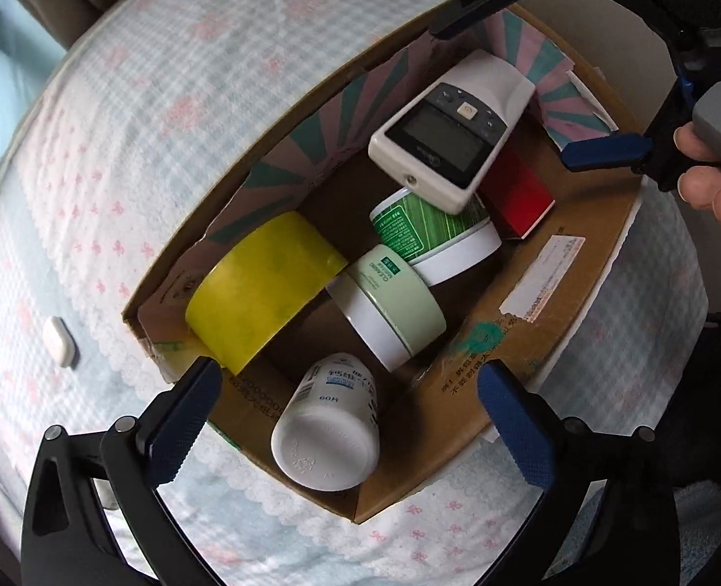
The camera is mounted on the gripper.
Camera distance of the pale green jar, in millimeters? A rough figure will do. Spell it out. Answer: One hundred fifty-five millimetres
Distance between the spot at (152, 137) and the spot at (358, 401) please
In millimeters, please. A rough figure will do. Spell it out. Answer: Two hundred eighty-nine millimetres
Find the white pill bottle and give the pixel. Answer: (326, 436)
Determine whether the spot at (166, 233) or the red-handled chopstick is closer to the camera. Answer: Not in the image
distance camera the cardboard box seen at (539, 346)
In millimeters, please. A rough figure will do. Spell it out. Answer: One hundred thirty-three millimetres
